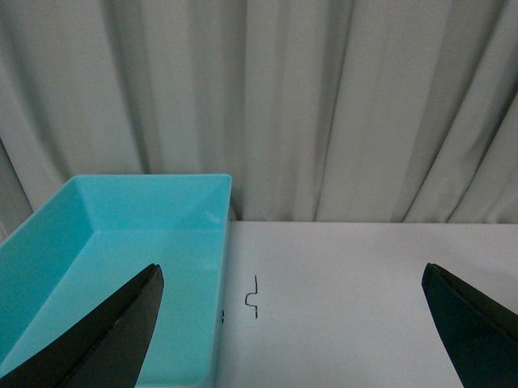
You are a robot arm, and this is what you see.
- gap fingertips the small dark squiggle at [256, 283]: 0.356 m
- gripper tip distance to the open turquoise bin at [106, 259]: 0.445 m
